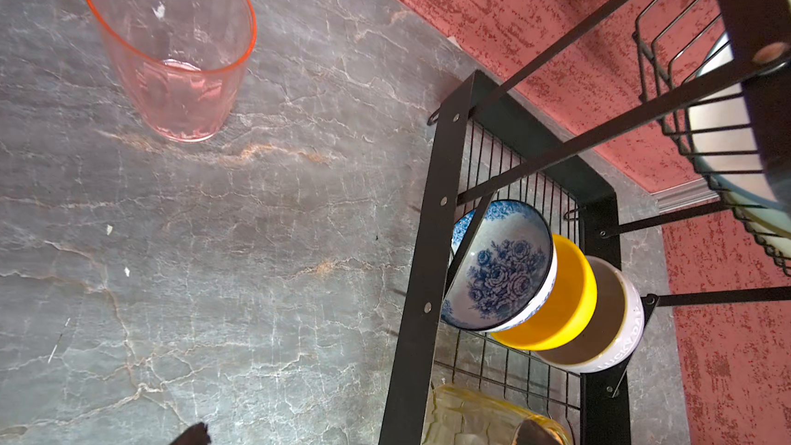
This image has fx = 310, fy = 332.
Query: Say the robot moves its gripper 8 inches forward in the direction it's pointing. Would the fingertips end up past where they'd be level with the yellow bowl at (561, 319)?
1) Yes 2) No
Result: 1
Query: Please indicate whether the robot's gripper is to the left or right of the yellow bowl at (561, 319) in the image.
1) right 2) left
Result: 2
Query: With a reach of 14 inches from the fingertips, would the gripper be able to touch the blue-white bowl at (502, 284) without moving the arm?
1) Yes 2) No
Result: 1
